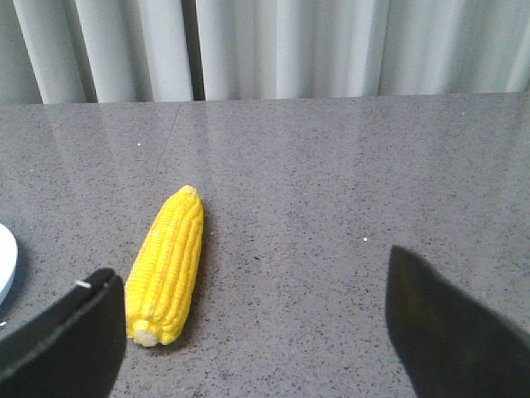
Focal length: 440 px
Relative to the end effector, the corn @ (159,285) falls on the left.
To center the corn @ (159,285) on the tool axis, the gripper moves 7.0cm to the left and 11.8cm down.
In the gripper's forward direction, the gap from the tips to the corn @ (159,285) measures 17.7cm.
